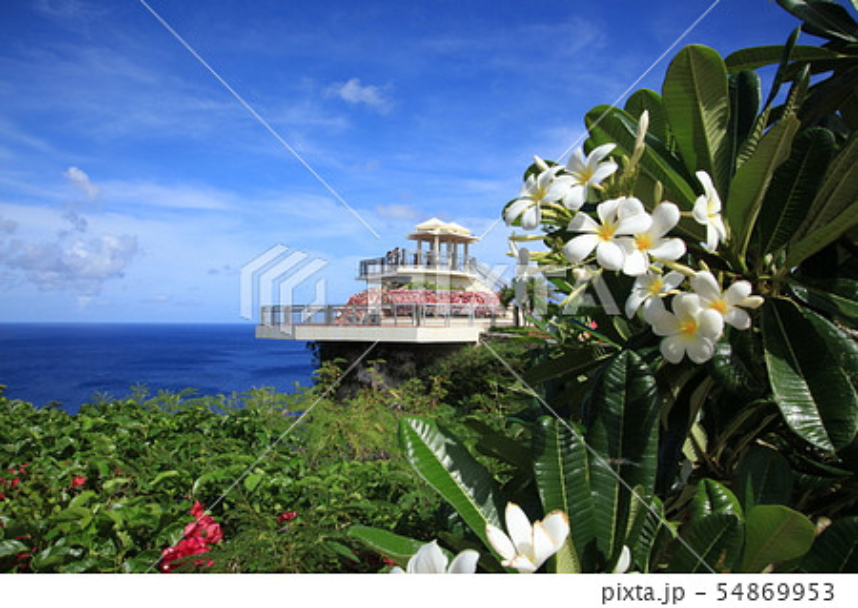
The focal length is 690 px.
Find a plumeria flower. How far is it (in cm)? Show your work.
Position in the image: (439, 561)
Opposite edges: (391, 568), (479, 557)
Size in pixels = √((479 - 391)² + (568 - 557)²) = 89 px
Physical size ≈ 8.4 cm
Distance = focal length × physical size / size in pixels = 690 × 8.4 / 89 = 65.1 cm
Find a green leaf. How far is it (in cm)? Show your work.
Position in the image: (622, 445)
Opposite edges: (609, 561), (630, 351)
Size in pixels = √((630 - 609)² + (561 - 351)²) = 211 px
Physical size ≈ 22.3 cm
Distance = focal length × physical size / size in pixels = 690 × 22.3 / 211 = 72.9 cm
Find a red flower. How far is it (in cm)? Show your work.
Position in the image: (193, 540)
Opposite edges: (164, 570), (212, 517)
Size in pixels = √((212 - 164)² + (570 - 517)²) = 72 px
Physical size ≈ 10.1 cm
Distance = focal length × physical size / size in pixels = 690 × 10.1 / 72 = 96.8 cm
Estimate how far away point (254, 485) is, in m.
1.042
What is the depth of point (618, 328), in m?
0.828
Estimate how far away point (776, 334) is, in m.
0.742
